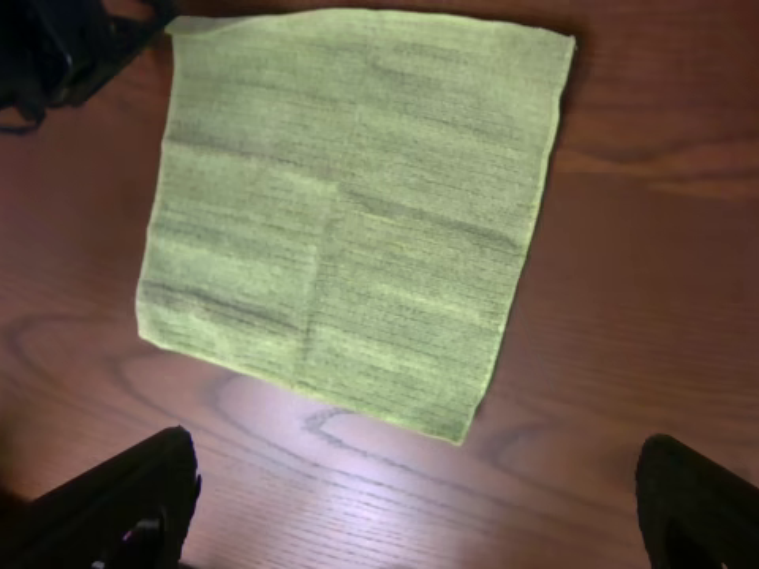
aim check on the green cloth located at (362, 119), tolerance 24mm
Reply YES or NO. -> NO.
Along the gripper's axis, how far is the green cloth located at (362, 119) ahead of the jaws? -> Approx. 33.1cm.
